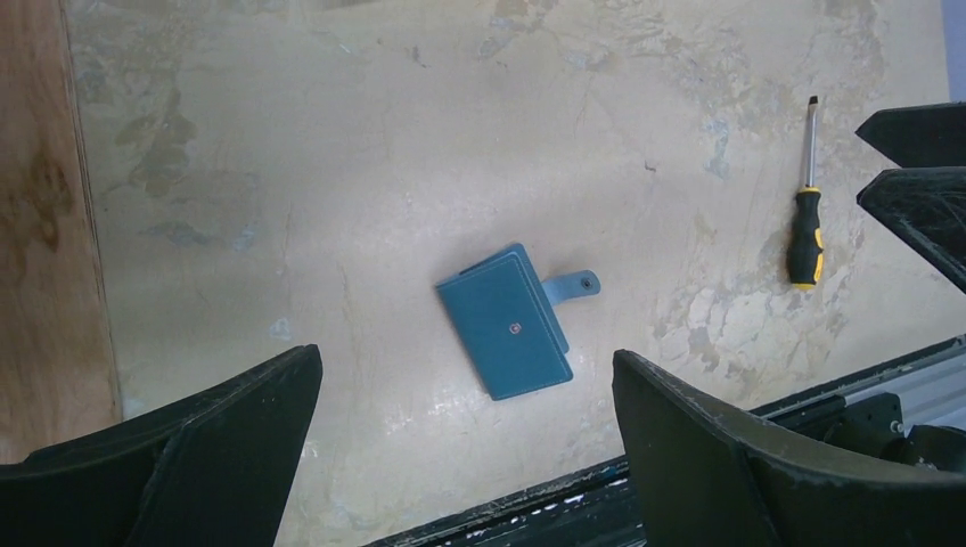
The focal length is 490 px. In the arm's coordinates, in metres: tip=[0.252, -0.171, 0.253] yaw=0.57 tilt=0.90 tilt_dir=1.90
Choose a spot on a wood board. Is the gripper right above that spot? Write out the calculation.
Wood board: pixel (58, 386)
Going straight down, the gripper lands at: (386, 314)
Error right in the picture ≈ -0.204 m
Error up in the picture ≈ -0.045 m
Picture right, in the arm's axes = (cos(yaw), sin(yaw)) = (cos(0.57), sin(0.57)) = (0.842, 0.540)
Picture up, in the arm's axes = (-sin(yaw), cos(yaw)) = (-0.540, 0.842)
Move = error right × picture right + error up × picture up = -0.204 × (0.842, 0.540) + (-0.045) × (-0.540, 0.842) = (-0.147, -0.148) m
Goal = tip + move = (0.252, -0.171) + (-0.147, -0.148) = (0.105, -0.319) m
Distance to move = √((-0.147)² + (-0.148)²) = 0.209 m
Lined up (within 0.02 m)? 0.209 ≥ 0.02, so no
